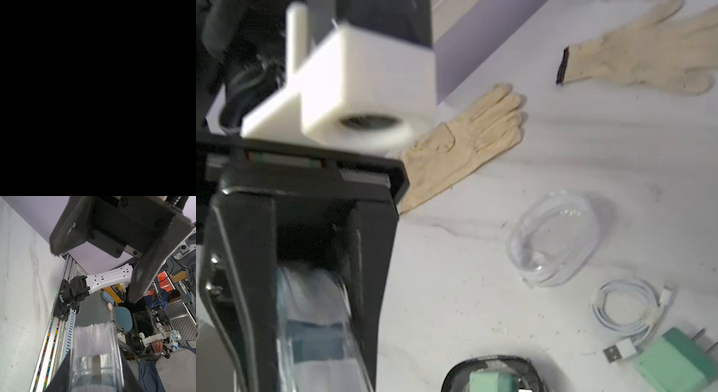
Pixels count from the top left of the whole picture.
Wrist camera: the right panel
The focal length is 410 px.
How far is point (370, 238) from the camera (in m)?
0.174
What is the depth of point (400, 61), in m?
0.111
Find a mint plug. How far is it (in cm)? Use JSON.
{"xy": [675, 375], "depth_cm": 32.7}
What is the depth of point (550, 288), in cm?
45.4
